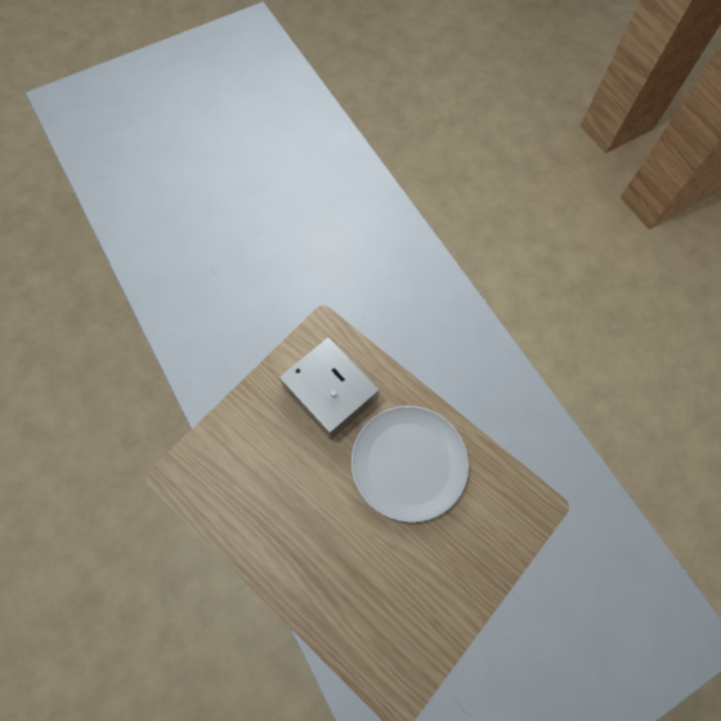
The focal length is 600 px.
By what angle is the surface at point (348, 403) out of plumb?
89°
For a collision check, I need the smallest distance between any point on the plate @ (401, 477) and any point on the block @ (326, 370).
0.02m
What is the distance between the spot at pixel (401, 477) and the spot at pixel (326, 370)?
0.19m
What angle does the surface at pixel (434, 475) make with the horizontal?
0°
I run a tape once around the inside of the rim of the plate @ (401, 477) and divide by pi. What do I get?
0.16m
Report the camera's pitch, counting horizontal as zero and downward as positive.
68°
